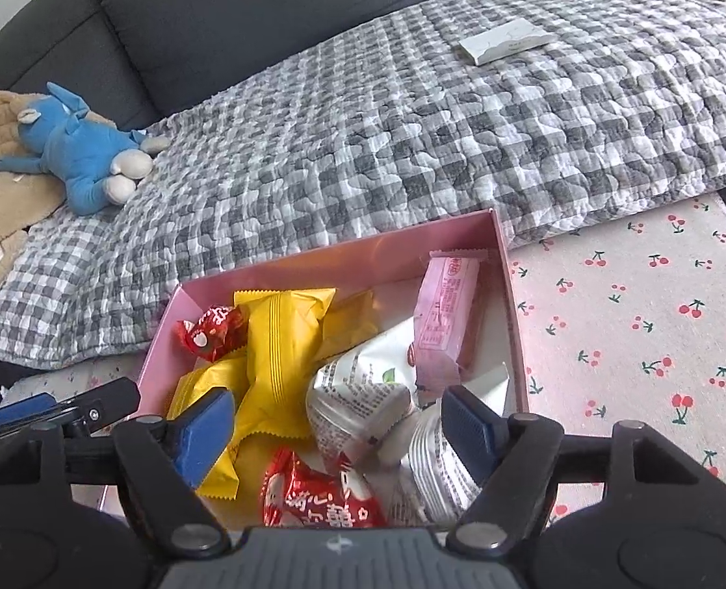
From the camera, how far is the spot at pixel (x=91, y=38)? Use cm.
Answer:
74.2
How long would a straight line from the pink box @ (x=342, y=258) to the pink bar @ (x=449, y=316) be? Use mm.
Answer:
96
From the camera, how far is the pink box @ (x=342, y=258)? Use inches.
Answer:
13.3
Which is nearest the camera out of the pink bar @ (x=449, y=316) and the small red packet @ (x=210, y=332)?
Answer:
pink bar
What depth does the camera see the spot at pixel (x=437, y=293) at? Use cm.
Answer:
28.9
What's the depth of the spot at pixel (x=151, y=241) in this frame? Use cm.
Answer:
44.7
